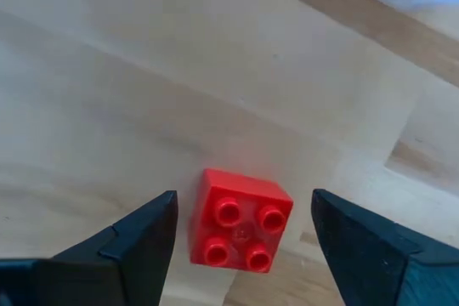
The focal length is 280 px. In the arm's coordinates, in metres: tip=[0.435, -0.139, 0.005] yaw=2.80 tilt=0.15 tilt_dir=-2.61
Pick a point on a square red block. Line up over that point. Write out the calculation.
Square red block: pixel (240, 218)
Where the gripper would land: (248, 201)
Offset right in the picture ≈ -0.005 m
Offset up in the picture ≈ 0.000 m
Picture right, in the arm's axes = (cos(yaw), sin(yaw)) = (cos(2.80), sin(2.80)) = (-0.942, 0.335)
Picture up, in the arm's axes = (-sin(yaw), cos(yaw)) = (-0.335, -0.942)
Move = offset right × picture right + offset up × picture up = -0.005 × (-0.942, 0.335) + 0.000 × (-0.335, -0.942) = (0.005, -0.002) m
Goal = tip + move = (0.435, -0.139) + (0.005, -0.002) = (0.440, -0.141) m
Distance to move = √(0.005² + (-0.002)²) = 0.005 m
Lined up before moving (within 0.02 m)? 0.005 < 0.02, so yes
